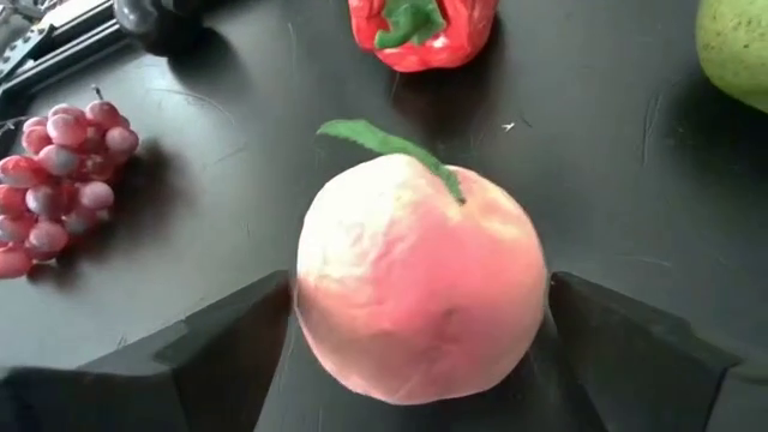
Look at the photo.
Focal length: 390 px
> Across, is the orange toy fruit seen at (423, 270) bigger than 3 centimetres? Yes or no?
yes
